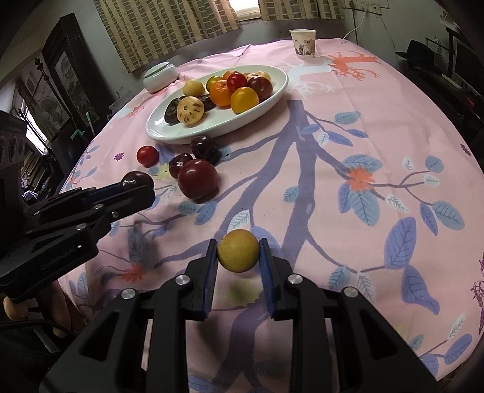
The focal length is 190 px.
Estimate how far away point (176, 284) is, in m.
0.073
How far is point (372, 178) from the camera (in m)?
0.139
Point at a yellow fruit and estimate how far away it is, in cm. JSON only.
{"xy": [238, 250], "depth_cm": 10.6}
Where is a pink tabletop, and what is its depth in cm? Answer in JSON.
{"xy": [377, 120], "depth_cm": 17.7}
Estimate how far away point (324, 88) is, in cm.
24.8
